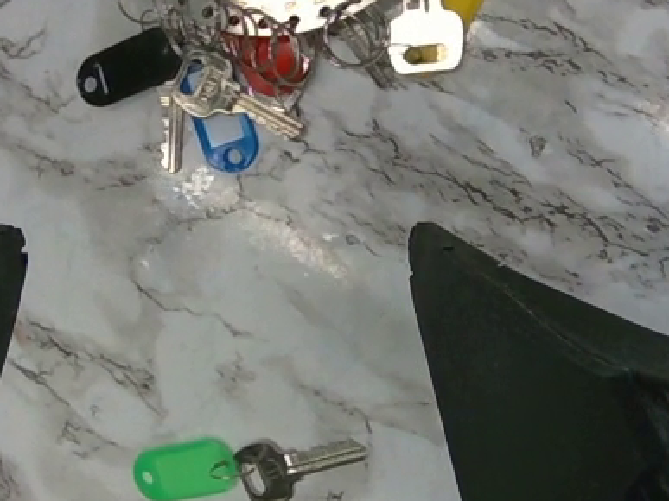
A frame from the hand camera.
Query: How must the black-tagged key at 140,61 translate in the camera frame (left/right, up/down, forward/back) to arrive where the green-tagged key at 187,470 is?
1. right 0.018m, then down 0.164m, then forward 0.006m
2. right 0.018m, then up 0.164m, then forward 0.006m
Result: 1.
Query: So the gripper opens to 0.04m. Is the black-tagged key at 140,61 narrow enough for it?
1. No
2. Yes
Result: 2.
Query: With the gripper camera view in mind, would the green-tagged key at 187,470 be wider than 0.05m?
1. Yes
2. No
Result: 2.
